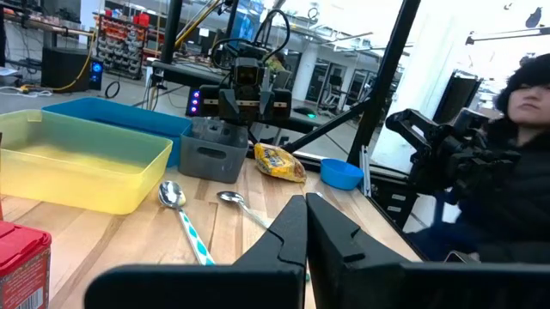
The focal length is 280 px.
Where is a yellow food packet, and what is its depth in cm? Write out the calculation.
Position in the image: (278, 164)
Opposite edges: (255, 156), (304, 169)
Apparent size = √((304 - 255)² + (169 - 156)²) = 51 px
Real size ≈ 12.5 cm
Distance = focal length × real size / apparent size = 280 × 12.5 / 51 = 68.6 cm
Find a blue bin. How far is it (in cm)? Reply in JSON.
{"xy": [96, 110], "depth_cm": 67.8}
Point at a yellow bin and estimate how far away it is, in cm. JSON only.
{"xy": [70, 172], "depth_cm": 35.5}
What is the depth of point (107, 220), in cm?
37.0
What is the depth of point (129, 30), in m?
3.902
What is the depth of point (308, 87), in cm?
407.3
